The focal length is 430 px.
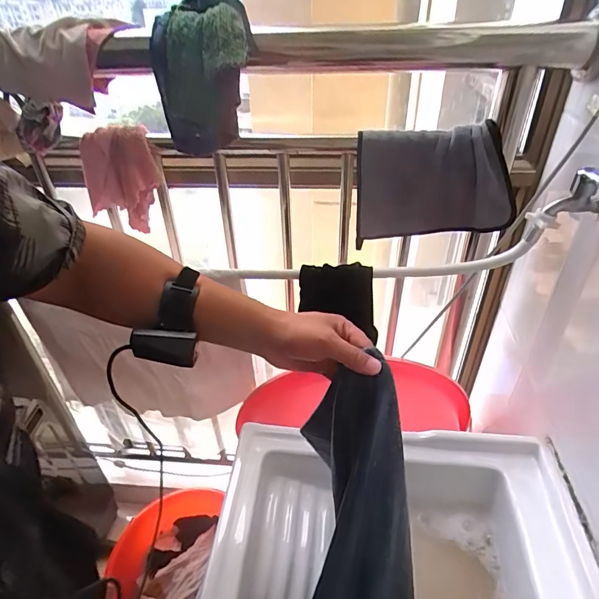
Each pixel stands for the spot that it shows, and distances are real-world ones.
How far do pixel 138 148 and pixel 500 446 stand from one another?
79.5 centimetres

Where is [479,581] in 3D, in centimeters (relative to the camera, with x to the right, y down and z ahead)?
(27.6, 43.1, 65.8)

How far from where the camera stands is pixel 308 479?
2.390 ft

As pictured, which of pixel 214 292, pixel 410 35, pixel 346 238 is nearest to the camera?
pixel 214 292

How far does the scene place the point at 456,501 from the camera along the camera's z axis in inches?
27.55

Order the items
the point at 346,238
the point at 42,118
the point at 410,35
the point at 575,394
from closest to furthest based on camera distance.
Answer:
the point at 410,35 → the point at 42,118 → the point at 346,238 → the point at 575,394

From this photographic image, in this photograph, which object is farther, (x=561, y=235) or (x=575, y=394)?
(x=575, y=394)

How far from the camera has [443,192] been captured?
829mm

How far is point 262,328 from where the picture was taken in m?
0.475

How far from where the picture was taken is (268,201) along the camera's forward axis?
0.880 meters

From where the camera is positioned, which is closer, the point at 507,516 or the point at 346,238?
the point at 507,516

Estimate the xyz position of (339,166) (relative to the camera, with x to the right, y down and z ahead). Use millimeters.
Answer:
(72, -240, 777)

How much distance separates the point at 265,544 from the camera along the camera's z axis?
0.726 m

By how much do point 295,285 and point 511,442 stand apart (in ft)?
1.429

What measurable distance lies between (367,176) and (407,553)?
25.52 inches

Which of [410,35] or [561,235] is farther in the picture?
[561,235]

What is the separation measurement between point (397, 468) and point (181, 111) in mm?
632

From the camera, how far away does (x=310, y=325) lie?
0.468 m

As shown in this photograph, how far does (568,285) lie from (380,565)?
0.713m

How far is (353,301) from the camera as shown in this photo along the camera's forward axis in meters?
0.693

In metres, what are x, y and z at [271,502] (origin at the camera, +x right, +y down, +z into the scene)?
(-0.049, 0.347, 0.736)

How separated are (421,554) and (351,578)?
26.8 cm

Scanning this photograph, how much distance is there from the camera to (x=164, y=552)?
1.081 meters
